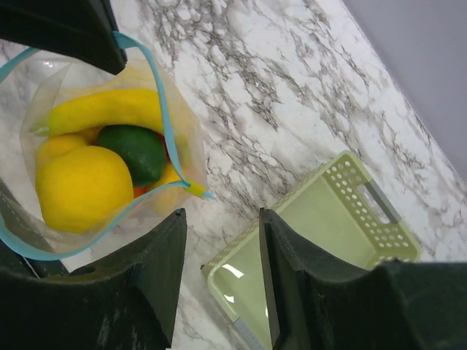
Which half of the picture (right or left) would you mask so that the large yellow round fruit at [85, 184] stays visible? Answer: Right
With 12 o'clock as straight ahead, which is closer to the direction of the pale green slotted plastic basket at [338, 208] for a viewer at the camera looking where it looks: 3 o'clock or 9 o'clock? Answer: 3 o'clock
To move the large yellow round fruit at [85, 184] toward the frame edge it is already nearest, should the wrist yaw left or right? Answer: Right
